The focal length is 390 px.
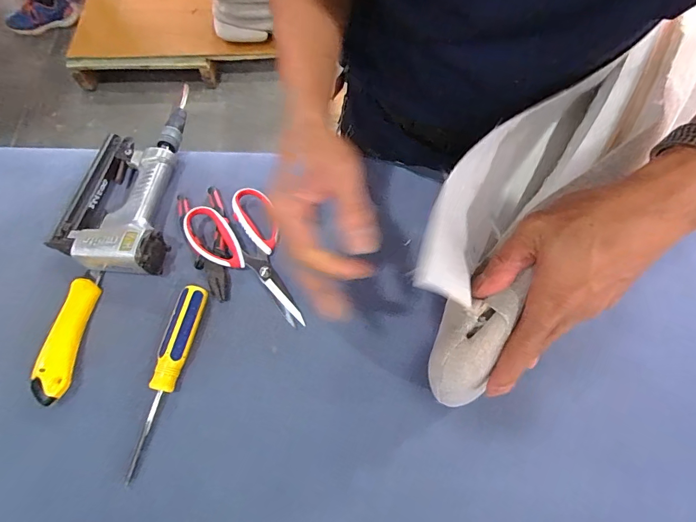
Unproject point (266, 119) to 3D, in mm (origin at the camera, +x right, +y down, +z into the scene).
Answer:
(-334, -579, 1600)

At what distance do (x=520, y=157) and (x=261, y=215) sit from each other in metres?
0.31

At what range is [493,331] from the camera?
0.26 meters

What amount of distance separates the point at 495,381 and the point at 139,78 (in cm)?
170.2

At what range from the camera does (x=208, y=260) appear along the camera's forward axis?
0.46 meters

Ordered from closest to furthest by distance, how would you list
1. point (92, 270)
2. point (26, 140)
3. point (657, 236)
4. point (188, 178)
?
point (657, 236)
point (92, 270)
point (188, 178)
point (26, 140)

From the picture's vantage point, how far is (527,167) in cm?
33.6

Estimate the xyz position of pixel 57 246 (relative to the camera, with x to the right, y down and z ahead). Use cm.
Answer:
(-34.5, -1.7, 46.1)

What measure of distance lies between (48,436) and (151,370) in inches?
4.36

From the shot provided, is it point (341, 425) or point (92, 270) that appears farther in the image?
point (92, 270)

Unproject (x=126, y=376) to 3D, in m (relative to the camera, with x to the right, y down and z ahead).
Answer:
(-0.237, 0.124, 0.416)

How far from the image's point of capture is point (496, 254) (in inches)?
10.76

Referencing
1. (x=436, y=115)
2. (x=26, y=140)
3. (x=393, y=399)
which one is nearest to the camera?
(x=436, y=115)

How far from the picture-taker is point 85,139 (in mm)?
1433

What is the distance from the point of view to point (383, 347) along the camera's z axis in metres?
0.44

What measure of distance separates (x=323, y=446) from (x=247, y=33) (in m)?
1.50

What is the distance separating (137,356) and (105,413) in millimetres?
62

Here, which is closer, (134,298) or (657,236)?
(657,236)

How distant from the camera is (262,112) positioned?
1.61m

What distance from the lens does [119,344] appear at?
432 mm

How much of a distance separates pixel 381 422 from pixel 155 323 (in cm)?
27.6

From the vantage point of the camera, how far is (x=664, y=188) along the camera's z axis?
22.1 cm

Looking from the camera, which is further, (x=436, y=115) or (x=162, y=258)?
(x=162, y=258)
